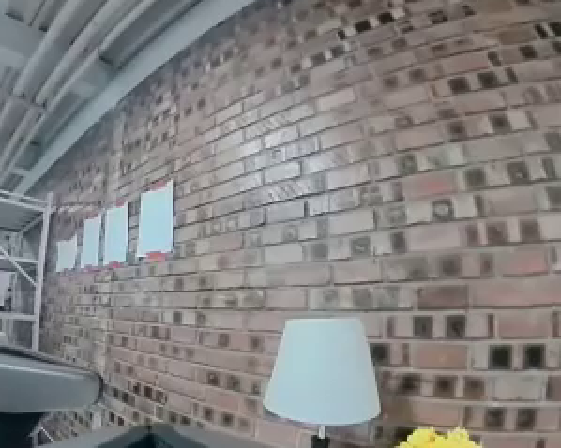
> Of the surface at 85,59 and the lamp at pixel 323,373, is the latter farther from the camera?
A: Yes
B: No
B
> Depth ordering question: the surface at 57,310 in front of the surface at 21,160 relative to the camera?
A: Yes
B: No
A
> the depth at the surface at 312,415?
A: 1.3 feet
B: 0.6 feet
A
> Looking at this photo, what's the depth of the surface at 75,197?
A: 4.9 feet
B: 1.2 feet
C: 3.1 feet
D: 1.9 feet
A
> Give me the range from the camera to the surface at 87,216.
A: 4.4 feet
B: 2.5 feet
A
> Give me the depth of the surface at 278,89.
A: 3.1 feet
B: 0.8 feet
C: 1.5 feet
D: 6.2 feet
A
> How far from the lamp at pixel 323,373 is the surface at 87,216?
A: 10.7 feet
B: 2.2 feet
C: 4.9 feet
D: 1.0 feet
C
